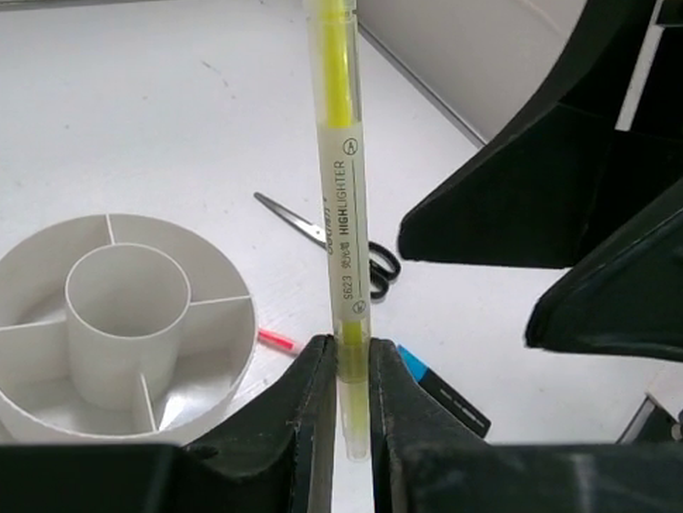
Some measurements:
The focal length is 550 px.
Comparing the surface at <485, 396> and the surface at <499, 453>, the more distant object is the surface at <485, 396>.
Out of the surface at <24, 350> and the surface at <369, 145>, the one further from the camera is the surface at <369, 145>.
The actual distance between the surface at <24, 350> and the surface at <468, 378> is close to 14 inches.
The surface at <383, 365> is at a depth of 5 inches.
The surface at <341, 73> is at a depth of 4 inches.
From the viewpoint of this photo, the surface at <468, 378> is 19 inches away.
